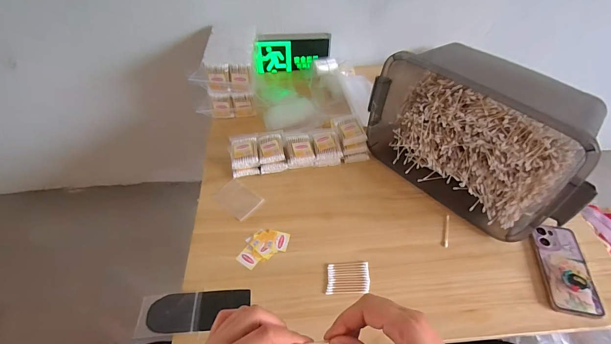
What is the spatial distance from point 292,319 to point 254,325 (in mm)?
254

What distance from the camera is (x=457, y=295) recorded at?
0.521 m

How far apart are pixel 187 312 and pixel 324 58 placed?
2.441ft

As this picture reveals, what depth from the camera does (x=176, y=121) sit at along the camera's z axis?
185.1 centimetres

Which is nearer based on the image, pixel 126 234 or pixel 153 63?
pixel 126 234

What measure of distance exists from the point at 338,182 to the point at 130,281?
1.117 m

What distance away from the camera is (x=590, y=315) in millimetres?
504

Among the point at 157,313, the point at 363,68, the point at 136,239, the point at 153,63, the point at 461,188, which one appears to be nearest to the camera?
the point at 157,313

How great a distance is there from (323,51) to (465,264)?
69.9 cm

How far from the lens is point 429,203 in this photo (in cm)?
64.0

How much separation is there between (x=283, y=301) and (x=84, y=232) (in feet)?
3.358

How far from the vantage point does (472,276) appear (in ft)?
1.781

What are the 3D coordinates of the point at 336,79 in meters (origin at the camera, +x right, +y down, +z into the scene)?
(0.085, -0.253, 0.850)

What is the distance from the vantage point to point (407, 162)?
705 millimetres

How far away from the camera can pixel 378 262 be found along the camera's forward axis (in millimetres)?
565

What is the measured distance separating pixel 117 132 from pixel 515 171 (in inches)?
72.44

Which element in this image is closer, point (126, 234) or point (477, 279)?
point (477, 279)

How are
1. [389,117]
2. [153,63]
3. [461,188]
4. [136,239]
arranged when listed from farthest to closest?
1. [153,63]
2. [136,239]
3. [389,117]
4. [461,188]

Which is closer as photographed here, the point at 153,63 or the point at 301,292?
the point at 301,292

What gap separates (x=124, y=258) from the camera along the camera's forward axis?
129.9 centimetres

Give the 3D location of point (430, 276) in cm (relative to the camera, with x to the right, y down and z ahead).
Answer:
(21.8, 18.2, 54.5)

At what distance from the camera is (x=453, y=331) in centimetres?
48.6

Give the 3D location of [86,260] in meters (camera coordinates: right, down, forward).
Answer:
(-0.828, 0.335, 1.181)
